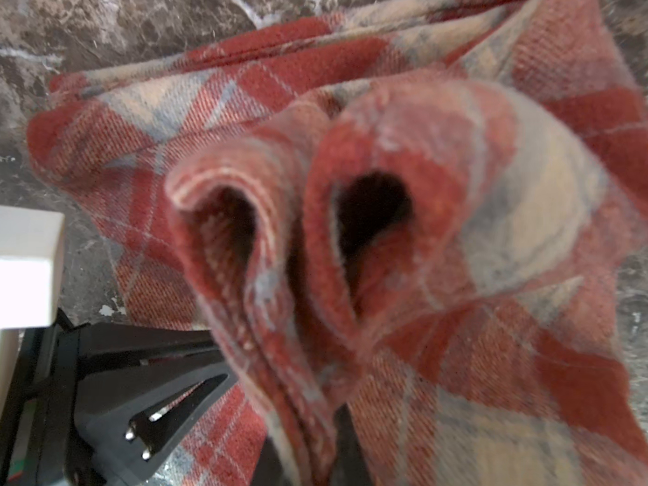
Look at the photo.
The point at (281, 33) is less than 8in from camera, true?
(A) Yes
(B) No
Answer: (A)
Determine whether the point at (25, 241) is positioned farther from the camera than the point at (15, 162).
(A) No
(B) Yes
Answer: (A)
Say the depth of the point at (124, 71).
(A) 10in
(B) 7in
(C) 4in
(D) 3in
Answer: (B)
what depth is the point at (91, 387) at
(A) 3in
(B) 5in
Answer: (B)
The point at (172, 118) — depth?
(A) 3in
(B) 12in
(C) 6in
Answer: (C)
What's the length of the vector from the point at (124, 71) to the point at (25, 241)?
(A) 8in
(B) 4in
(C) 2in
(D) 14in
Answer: (B)
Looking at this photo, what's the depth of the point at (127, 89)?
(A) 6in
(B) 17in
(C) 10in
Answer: (A)
